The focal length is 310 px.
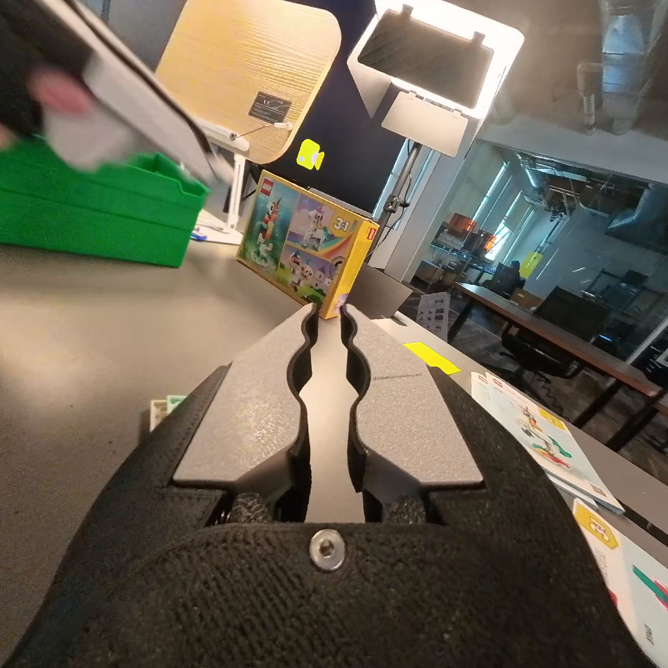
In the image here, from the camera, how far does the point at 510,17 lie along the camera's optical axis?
303.5 centimetres

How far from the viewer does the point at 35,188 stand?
26.6 centimetres

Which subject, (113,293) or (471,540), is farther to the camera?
(113,293)

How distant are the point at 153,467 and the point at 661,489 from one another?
0.58 metres

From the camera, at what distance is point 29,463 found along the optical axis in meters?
0.14

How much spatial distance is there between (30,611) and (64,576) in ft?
0.31

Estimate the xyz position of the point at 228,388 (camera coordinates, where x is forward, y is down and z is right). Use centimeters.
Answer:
(8.7, 1.6, -3.0)

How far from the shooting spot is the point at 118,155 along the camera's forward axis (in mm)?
177

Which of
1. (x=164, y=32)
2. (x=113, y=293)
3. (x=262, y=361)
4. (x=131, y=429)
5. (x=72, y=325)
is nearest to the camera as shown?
(x=262, y=361)

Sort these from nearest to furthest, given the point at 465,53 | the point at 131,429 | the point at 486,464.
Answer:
1. the point at 486,464
2. the point at 131,429
3. the point at 465,53

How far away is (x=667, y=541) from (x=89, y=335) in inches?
21.12

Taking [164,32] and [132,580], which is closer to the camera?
[132,580]

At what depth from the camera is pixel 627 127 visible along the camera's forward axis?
11.506 feet

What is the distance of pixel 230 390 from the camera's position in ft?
0.28

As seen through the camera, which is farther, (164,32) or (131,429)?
(164,32)

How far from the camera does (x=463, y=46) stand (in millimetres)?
407

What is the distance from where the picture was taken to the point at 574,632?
0.04 metres

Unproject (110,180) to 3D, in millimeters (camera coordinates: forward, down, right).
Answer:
(291, -145, -212)

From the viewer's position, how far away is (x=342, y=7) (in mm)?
1431

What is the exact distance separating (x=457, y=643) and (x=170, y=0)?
1.67m

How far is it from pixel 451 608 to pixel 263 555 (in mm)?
29

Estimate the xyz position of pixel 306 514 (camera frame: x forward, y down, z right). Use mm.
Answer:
(172, 101, -16)

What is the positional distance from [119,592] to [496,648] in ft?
0.17
